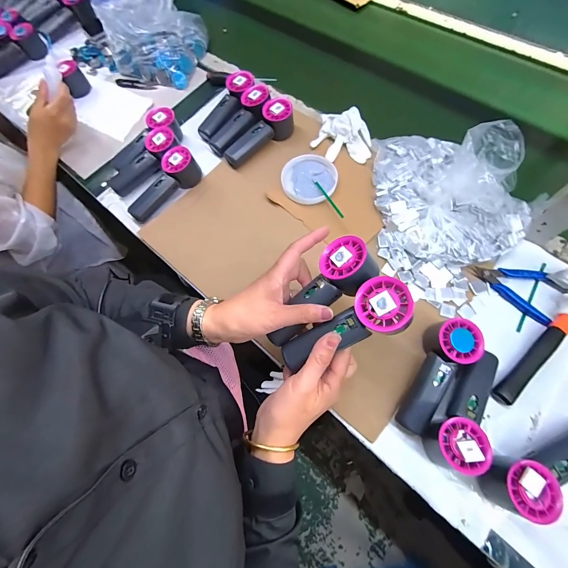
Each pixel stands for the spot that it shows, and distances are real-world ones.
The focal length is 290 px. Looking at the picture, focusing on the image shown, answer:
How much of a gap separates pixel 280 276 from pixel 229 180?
0.311 metres

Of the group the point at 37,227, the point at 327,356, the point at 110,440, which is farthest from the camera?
the point at 37,227

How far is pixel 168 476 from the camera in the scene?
0.676ft

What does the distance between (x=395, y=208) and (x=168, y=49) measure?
0.658 meters

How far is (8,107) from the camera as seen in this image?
0.719 metres

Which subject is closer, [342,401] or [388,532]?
[342,401]

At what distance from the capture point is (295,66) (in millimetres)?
736

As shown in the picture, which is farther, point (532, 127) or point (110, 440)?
point (532, 127)

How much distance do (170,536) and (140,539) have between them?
0.020 metres

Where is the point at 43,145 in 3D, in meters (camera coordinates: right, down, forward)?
(-0.512, -0.296, 0.611)

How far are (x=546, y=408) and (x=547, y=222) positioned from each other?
26.2 cm

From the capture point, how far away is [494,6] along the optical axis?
762 mm

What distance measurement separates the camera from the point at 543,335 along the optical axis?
409 millimetres

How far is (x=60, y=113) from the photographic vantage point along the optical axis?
568 mm

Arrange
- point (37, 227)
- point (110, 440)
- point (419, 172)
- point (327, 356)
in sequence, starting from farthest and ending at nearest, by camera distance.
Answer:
point (37, 227), point (419, 172), point (327, 356), point (110, 440)

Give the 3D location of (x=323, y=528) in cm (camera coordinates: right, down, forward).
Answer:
(12.8, 79.7, 93.4)

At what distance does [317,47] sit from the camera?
72.6cm

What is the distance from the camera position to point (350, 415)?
391mm

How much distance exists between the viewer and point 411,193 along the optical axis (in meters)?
0.477

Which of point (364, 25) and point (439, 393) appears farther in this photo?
point (364, 25)

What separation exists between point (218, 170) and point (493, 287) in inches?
20.54

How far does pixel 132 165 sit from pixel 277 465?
56.9 cm

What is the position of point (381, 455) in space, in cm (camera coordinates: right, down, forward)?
(12.8, 22.4, 37.5)
